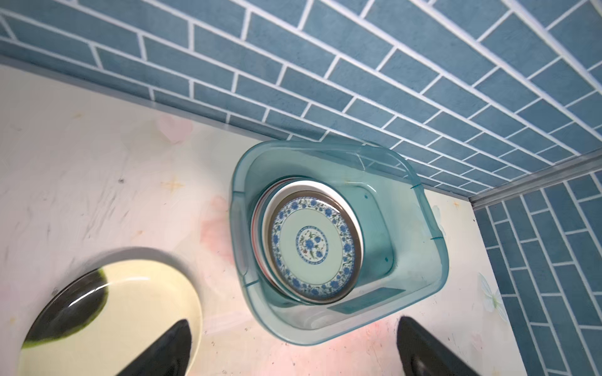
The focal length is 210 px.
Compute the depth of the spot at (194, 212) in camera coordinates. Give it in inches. That's 12.2 inches.
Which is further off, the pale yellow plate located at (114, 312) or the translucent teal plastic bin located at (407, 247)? The translucent teal plastic bin, I'd say.
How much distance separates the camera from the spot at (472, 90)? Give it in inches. Approximately 13.3 inches.
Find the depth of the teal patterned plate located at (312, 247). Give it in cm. Depth: 32.0 centimetres.
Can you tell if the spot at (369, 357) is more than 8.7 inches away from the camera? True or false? True.
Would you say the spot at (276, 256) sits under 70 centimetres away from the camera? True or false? True.
